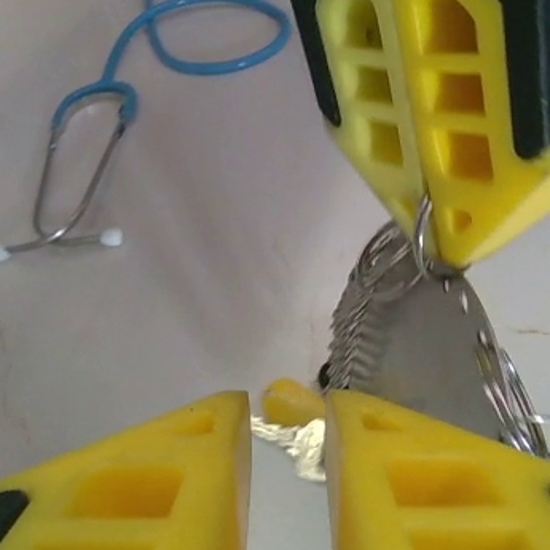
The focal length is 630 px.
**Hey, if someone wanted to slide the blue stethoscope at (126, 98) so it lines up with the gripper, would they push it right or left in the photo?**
right

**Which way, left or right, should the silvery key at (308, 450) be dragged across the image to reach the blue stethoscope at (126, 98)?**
left

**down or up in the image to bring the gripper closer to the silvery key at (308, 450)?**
down

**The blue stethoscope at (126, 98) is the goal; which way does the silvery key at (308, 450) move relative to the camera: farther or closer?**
farther

